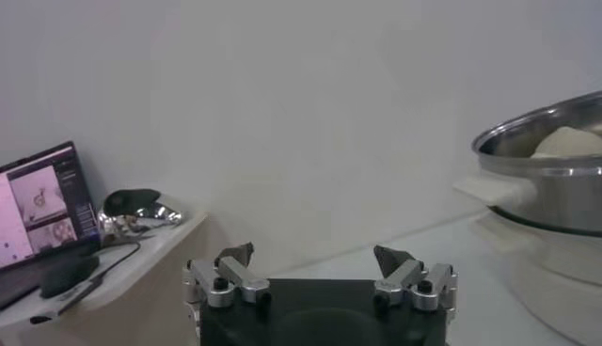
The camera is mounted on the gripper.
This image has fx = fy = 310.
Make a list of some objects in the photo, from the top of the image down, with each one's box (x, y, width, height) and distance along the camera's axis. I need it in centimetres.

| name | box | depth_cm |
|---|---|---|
| metal steamer pot | [454, 91, 148, 146] | 27.8 |
| laptop | [0, 142, 100, 167] | 74.6 |
| shiny silver object | [97, 195, 86, 49] | 68.7 |
| black computer mouse | [40, 256, 60, 42] | 47.9 |

